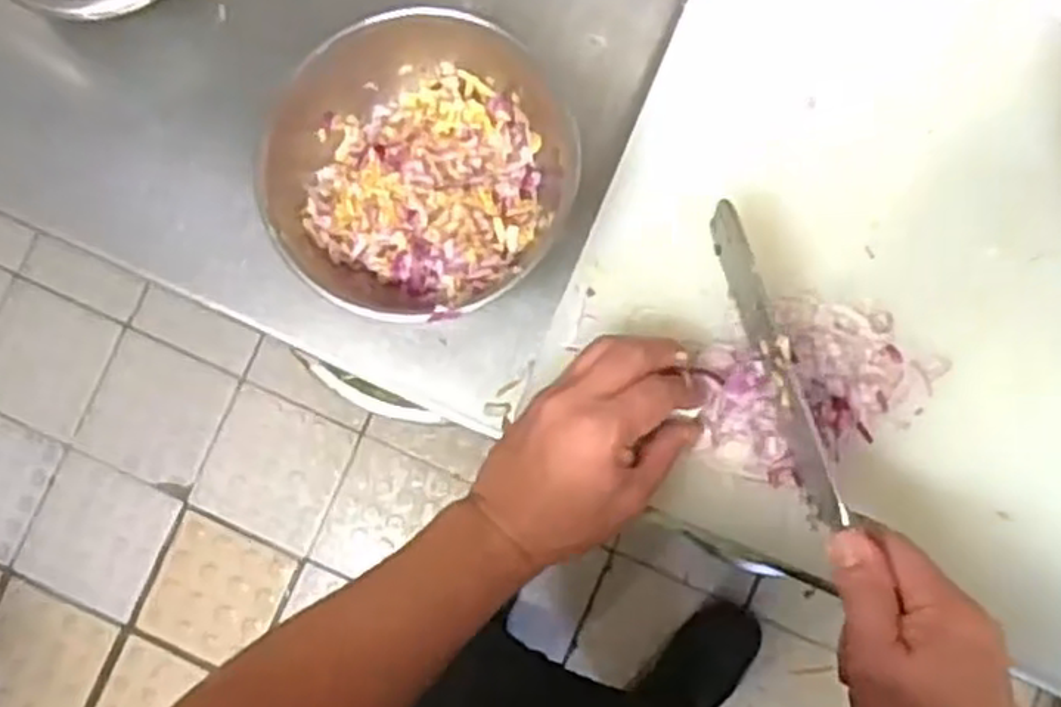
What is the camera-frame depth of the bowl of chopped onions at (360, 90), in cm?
54.7
